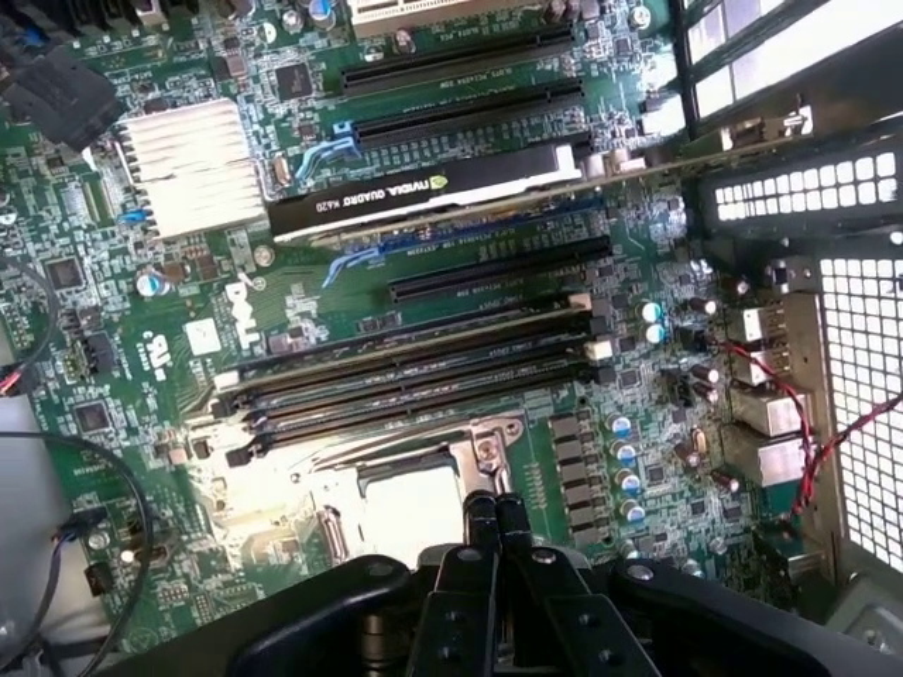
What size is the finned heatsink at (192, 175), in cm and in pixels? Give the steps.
Real size ≈ 4.5 cm
Endpoints: (177, 108), (205, 229)
Apparent size = √((205 - 177)² + (229 - 108)²) = 124 px
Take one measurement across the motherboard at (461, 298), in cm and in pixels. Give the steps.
Real size ≈ 27.4 cm
Endpoints: (54, 336), (713, 275)
Apparent size = √((713 - 54)² + (336 - 275)²) = 662 px
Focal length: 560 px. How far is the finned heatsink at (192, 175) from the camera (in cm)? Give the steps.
Distance from the camera = focal length × real size / apparent size = 560 × 4.5 / 124 = 20.3 cm
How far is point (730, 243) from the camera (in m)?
0.224
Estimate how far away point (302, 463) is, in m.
0.236
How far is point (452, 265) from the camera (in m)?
0.227
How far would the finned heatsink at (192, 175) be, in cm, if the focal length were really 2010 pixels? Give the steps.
Distance from the camera = focal length × real size / apparent size = 2010 × 4.5 / 124 = 72.9 cm
